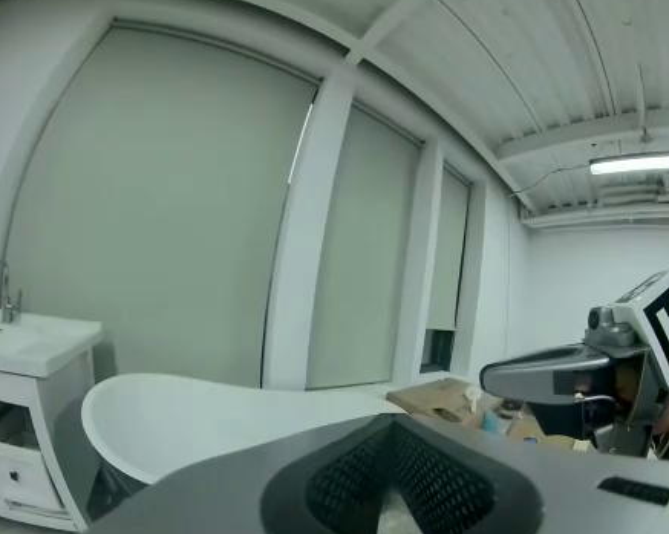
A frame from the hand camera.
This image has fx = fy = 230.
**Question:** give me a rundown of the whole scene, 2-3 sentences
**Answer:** A white room has tall windows covered by pale green-grey blinds, with a white freestanding tub in front of them and a white sink cabinet at the left. Grey and black robot hardware fills the bottom and right side, with some cardboard and small clutter behind it. The ceiling is white with exposed beams and a lit tube light.

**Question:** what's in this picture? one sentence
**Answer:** A wide-angle view of a white room with a bathtub, a sink cabinet, large covered windows and parts of a robot in the foreground.

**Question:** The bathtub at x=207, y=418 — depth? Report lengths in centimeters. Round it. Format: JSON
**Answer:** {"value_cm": 85}

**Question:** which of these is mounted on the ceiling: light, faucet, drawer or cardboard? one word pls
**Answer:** Light

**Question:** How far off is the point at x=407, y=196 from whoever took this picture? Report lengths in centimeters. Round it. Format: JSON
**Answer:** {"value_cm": 184}

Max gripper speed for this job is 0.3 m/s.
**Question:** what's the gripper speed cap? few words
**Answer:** 0.3 m/s

